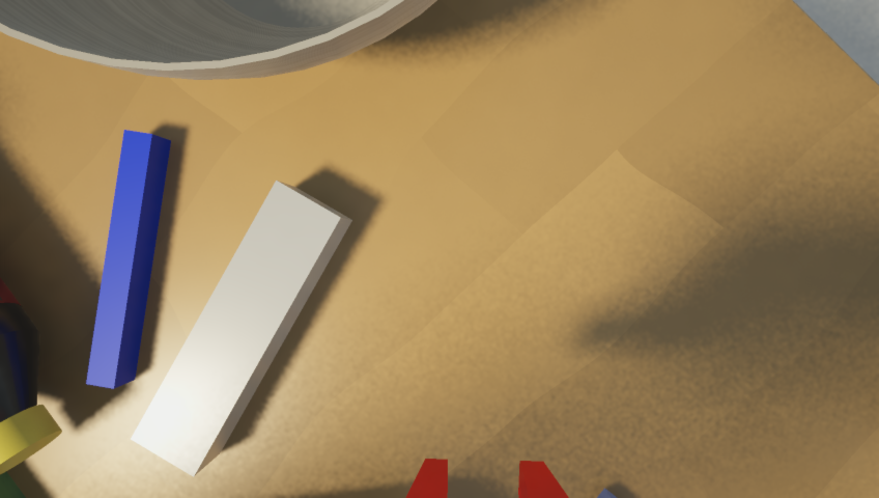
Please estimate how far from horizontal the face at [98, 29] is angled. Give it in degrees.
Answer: 67
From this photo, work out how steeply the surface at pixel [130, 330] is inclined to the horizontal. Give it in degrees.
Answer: 90
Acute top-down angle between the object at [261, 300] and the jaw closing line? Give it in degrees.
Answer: 61
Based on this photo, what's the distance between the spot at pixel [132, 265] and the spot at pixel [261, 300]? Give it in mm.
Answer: 59
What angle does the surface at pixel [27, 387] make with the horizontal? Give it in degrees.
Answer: 84
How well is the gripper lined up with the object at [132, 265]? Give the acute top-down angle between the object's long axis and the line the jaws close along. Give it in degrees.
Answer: 82
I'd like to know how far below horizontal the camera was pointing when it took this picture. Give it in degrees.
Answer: 88
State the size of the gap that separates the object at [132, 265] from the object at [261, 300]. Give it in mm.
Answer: 19
